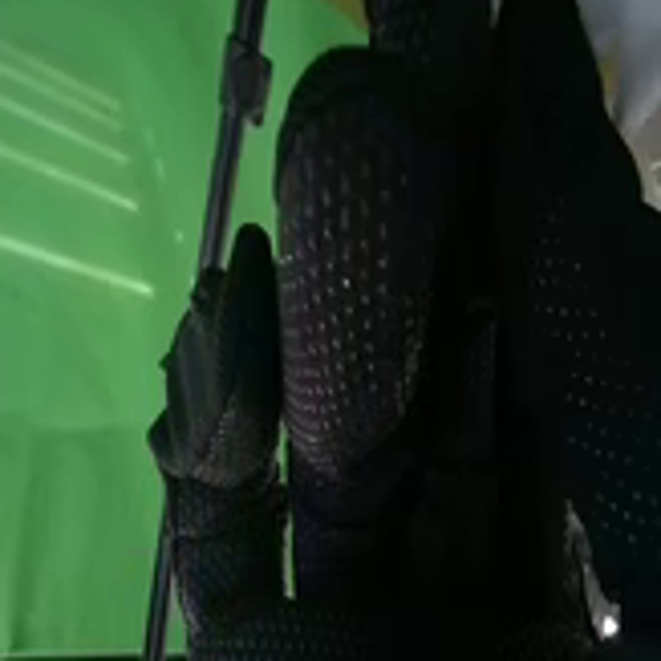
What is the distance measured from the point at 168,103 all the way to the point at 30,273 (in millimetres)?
371

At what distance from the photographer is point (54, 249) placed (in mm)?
1094

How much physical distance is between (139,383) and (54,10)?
1.658ft

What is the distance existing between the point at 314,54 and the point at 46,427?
2.746 feet

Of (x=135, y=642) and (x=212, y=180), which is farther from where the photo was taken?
(x=135, y=642)

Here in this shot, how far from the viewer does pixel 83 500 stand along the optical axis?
1.233 m

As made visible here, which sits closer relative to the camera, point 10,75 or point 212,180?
point 212,180

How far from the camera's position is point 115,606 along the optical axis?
1.316 meters

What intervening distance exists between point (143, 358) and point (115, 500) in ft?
0.783

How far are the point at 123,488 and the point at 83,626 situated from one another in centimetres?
25.0

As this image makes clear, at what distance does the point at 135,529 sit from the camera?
129.8 centimetres

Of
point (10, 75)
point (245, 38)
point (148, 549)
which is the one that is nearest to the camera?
point (245, 38)

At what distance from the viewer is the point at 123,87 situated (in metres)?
1.073

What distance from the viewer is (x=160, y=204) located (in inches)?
45.32

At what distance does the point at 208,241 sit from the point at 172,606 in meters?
0.194

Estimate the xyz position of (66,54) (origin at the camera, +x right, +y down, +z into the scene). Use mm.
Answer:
(-552, -327, 1025)

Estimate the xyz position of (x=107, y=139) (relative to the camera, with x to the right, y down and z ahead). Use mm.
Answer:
(-497, -240, 1083)

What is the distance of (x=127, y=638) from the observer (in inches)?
52.92

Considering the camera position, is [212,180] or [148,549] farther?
[148,549]

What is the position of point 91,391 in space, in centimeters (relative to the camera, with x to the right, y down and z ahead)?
(-58.7, 8.6, 118.7)

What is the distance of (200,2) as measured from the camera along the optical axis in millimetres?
1092

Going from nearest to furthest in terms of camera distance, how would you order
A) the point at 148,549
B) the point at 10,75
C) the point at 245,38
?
the point at 245,38 → the point at 10,75 → the point at 148,549

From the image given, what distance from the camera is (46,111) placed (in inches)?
40.71
